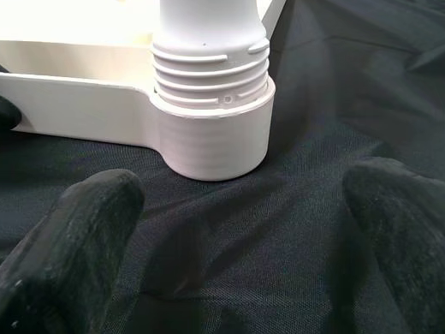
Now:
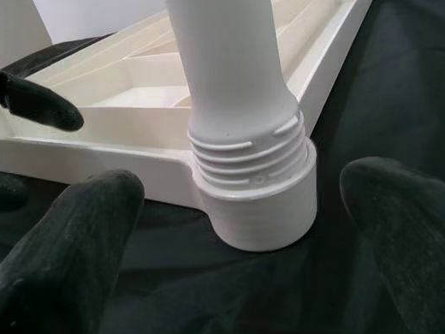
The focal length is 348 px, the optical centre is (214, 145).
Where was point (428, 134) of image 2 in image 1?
[340, 112]
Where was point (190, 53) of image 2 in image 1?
moved
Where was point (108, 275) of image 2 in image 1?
on the gripper
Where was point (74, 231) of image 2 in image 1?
on the gripper
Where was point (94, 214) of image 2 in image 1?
on the gripper
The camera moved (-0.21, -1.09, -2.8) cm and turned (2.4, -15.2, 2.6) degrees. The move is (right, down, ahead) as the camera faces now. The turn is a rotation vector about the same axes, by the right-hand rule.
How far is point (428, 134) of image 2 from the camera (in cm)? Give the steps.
In image 1: (340, 112)
Lens distortion: small
Without the rotation = (340, 112) rotated by (-2.4, 15.2, -2.6) degrees = (456, 114)
Shift in x = 456 − 428 = 28 px
Pixels from centre = 456 − 214 = 242 px
Depth = (focal length × move right − pixels from centre × move ahead) / shift = (348 × (-0.21) − 242 × (-2.8)) / 28 = (-73.08 − (-677.6)) / 28 = 604.52 / 28 = 21.6 cm
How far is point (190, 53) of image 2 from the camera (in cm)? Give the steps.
In image 1: it moved, so can't triangulate
Estimated depth ≈ 13.3 cm
